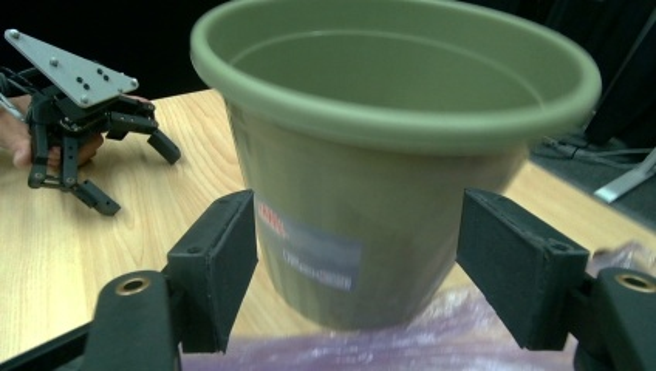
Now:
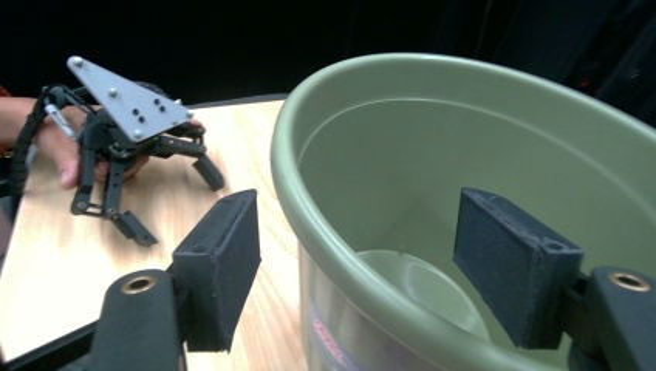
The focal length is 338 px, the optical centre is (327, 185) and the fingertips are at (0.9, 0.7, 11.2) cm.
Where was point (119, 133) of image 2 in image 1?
[66, 101]
